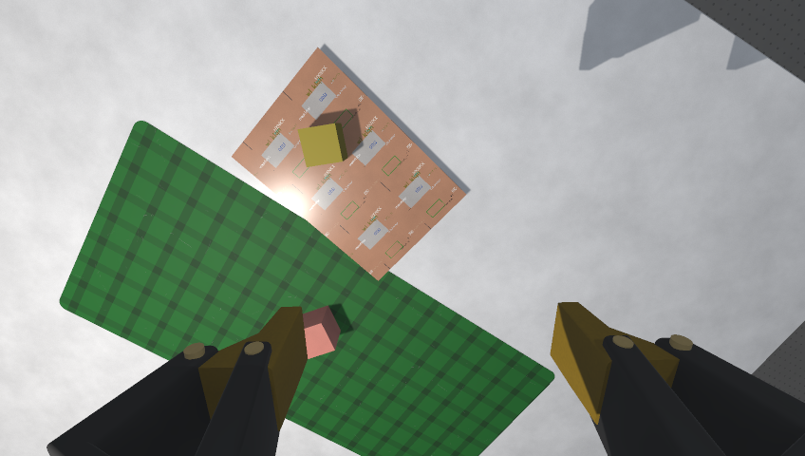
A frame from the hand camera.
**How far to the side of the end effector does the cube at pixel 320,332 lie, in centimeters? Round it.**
10 cm to the left

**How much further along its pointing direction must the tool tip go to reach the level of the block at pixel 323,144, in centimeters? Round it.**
23 cm

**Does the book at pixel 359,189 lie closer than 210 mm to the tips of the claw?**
no

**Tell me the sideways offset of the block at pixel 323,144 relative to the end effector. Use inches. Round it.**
3 in to the left

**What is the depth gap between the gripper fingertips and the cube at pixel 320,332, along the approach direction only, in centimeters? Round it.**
24 cm

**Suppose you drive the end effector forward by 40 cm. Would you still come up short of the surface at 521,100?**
no

